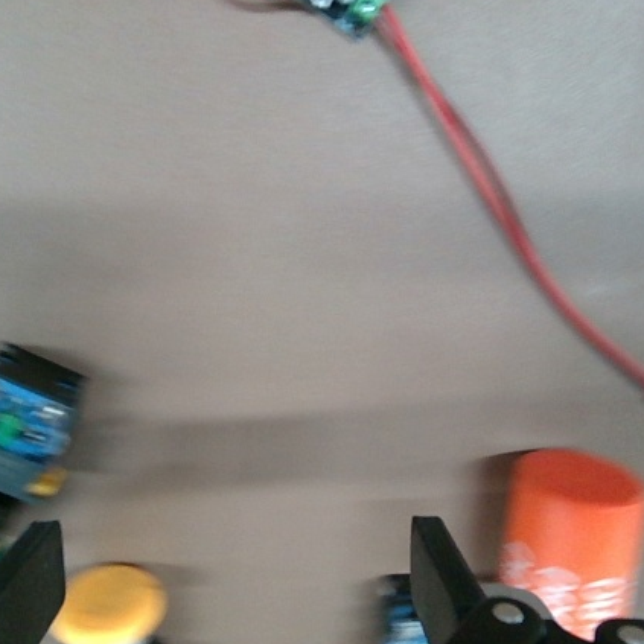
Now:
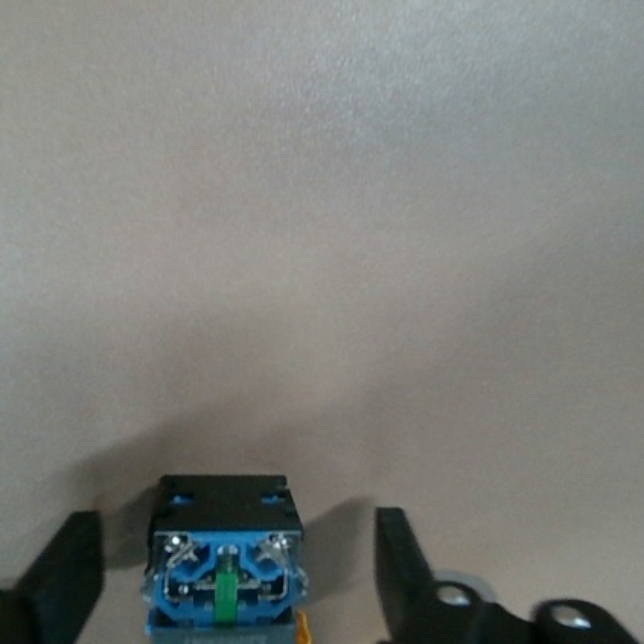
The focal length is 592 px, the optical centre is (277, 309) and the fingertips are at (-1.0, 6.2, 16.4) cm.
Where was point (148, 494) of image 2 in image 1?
out of view
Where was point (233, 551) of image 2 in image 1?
[24, 404]
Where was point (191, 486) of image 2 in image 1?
[16, 354]
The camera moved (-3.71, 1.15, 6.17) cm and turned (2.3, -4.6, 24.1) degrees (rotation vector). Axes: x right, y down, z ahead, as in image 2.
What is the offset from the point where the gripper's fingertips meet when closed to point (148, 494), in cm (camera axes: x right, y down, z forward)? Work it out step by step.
In image 1: out of view, so can't triangulate
Depth by eye ≈ 15.4 cm
Right of the camera = (x - centre x) · depth / focal length = (148 - 277) · 15.4 / 592 = -3.4 cm
Down from the camera = (y - centre y) · depth / focal length = (494 - 309) · 15.4 / 592 = 4.8 cm
From the fingertips = (right, down, depth) - fingertips = (-3.4, 4.8, 15.4) - (-1.0, 6.2, 16.4) = (-2.4, -1.4, -1.0) cm
Between the fingers? maybe
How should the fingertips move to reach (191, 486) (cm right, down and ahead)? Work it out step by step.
In image 1: (16, 354)
Lens distortion: small
With the camera's turn undone = (16, 354) rotated by (-2.3, 4.6, -24.1) degrees = (113, 467)
Disparity in x = 113 - 191 = -78 px
Pixels from centre = 113 - 277 = -164 px
Depth = (focal length · move right - pixels from centre · move ahead) / disparity = (592 · (-3.71) - (-164) · 6.17) / (-78) = (-2196.32 - (-1011.88)) / (-78) = -1184.44 / (-78) = 15.2 cm
Right of the camera = (x - centre x) · depth / focal length = (191 - 277) · 15.2 / 592 = -2.2 cm
Down from the camera = (y - centre y) · depth / focal length = (486 - 309) · 15.2 / 592 = 4.5 cm
From the fingertips = (right, down, depth) - fingertips = (-2.2, 4.5, 15.2) - (-1.0, 6.2, 16.4) = (-1.2, -1.7, -1.2) cm
Between the fingers? maybe
